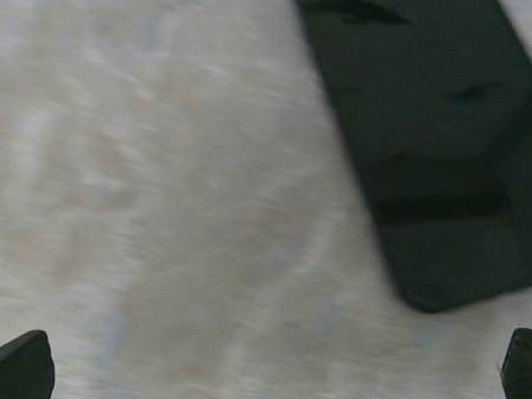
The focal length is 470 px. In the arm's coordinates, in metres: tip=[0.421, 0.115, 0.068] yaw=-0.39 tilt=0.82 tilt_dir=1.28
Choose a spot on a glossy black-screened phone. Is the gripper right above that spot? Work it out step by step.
Glossy black-screened phone: at (487, 207)
Where the gripper would land: (300, 358)
Gap right in the picture ≈ 0.062 m
Gap up in the picture ≈ 0.046 m
Picture right, in the arm's axes = (cos(yaw), sin(yaw)) = (cos(-0.39), sin(-0.39)) = (0.925, -0.380)
Picture up, in the arm's axes = (-sin(yaw), cos(yaw)) = (0.380, 0.925)
Move = gap right × picture right + gap up × picture up = 0.062 × (0.925, -0.380) + 0.046 × (0.380, 0.925) = (0.075, 0.019) m
Goal = tip + move = (0.421, 0.115) + (0.075, 0.019) = (0.496, 0.134) m
Distance to move = √(0.075² + 0.019²) = 0.077 m
Lined up (within 0.02 m)? 0.077 ≥ 0.02, so no
